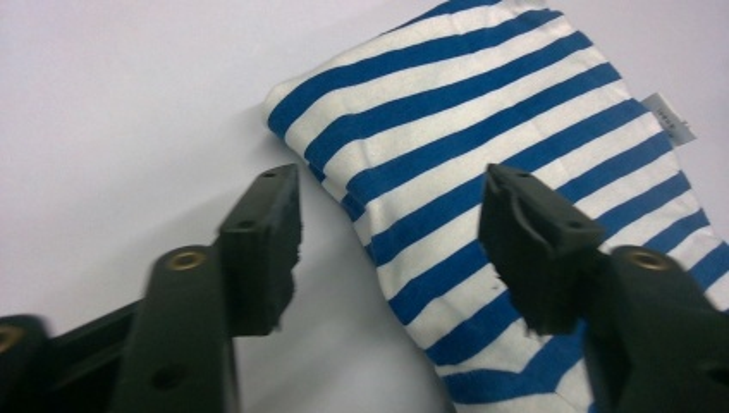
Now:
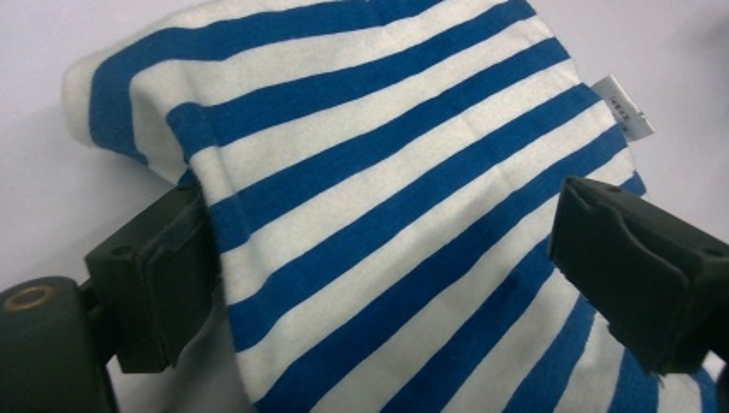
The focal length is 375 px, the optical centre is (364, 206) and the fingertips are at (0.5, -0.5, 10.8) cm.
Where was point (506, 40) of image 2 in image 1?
[567, 65]
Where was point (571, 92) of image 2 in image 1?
[622, 105]
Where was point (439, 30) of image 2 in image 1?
[514, 57]
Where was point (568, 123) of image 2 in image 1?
[619, 129]
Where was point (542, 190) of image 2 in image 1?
[596, 179]
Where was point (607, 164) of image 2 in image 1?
[653, 163]
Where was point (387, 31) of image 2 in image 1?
[475, 58]
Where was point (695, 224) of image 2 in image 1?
out of view
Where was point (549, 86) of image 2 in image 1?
[603, 100]
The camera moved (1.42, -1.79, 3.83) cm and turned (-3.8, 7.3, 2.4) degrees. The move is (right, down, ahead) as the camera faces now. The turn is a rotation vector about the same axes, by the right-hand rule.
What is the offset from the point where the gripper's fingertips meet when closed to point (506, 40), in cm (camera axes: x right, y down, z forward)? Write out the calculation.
Match in image 1: (567, 65)
Lens distortion: small
With the camera's turn undone = (567, 65) rotated by (3.8, -7.3, -2.4) degrees = (507, 38)
Shift in y = 38 - 40 = -2 px, too small to triangulate
Depth: about 12.7 cm
Right of the camera = (x - centre x) * depth / focal length = (506 - 364) * 12.7 / 375 = 4.8 cm
Down from the camera = (y - centre y) * depth / focal length = (40 - 206) * 12.7 / 375 = -5.6 cm
From the fingertips = (right, down, depth) - fingertips = (4.8, -5.6, 12.7) - (0.5, -0.5, 10.8) = (4.3, -5.1, 1.9) cm
Is that point where the fingertips would close? no
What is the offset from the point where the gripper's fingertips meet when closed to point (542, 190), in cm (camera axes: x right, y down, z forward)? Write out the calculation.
Match in image 1: (596, 179)
Lens distortion: small
With the camera's turn undone = (596, 179) rotated by (3.8, -7.3, -2.4) degrees = (534, 148)
Shift in y = 148 - 190 = -42 px
Pixels from centre = 148 - 206 = -58 px
Depth = (focal length * move down - pixels from centre * move ahead) / shift = (375 * (-1.79) - (-58) * 3.83) / (-42) = (-671.25 - (-222.14)) / (-42) = -449.11 / (-42) = 10.7 cm
Right of the camera = (x - centre x) * depth / focal length = (542 - 364) * 10.7 / 375 = 5.1 cm
Down from the camera = (y - centre y) * depth / focal length = (190 - 206) * 10.7 / 375 = -0.5 cm
From the fingertips = (right, down, depth) - fingertips = (5.1, -0.5, 10.7) - (0.5, -0.5, 10.8) = (4.6, 0.0, -0.1) cm
Is that point where the fingertips would close? maybe
